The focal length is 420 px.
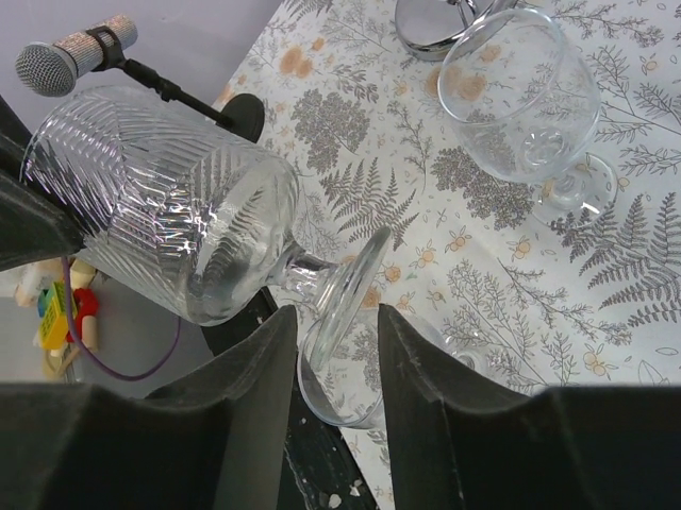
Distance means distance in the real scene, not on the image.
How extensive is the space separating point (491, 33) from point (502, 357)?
0.260m

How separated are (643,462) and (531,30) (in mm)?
228

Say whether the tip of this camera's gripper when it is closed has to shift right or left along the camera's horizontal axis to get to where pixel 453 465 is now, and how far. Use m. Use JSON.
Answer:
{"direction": "right", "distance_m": 0.016}

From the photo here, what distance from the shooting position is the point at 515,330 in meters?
0.363

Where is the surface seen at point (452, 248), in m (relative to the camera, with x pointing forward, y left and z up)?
(0.415, -0.111, 0.011)

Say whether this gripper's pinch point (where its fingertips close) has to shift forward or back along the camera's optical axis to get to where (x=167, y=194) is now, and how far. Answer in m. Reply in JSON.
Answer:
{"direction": "back", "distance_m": 0.025}

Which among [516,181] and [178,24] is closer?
[516,181]

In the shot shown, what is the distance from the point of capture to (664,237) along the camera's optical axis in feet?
1.020

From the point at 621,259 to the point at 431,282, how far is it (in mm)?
163

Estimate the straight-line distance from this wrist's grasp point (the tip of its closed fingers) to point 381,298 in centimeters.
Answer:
30.9

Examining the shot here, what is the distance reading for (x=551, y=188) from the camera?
363 millimetres

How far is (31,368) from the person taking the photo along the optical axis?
3.235 feet

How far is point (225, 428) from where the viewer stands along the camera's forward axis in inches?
2.10

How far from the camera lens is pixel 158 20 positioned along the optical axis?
65.4 centimetres

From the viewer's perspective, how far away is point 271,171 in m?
0.136

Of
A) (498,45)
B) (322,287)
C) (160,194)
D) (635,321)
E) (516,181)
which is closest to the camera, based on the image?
(160,194)

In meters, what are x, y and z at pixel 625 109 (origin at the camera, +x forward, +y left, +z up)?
(0.344, -0.237, 0.125)

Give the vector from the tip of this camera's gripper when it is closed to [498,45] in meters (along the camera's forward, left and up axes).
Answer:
(0.068, -0.084, 0.132)

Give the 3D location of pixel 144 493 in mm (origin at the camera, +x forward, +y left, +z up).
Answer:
(40, 19, -22)

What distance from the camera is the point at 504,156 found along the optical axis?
23.8 centimetres

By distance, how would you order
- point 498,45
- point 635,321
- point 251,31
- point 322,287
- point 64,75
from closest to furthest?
point 322,287, point 498,45, point 635,321, point 64,75, point 251,31

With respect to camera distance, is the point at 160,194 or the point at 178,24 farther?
the point at 178,24

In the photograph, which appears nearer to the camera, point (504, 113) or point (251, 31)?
point (504, 113)

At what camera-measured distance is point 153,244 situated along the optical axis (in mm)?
126

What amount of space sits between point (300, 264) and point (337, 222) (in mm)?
370

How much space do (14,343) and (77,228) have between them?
112.2 centimetres

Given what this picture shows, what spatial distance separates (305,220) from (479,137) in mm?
344
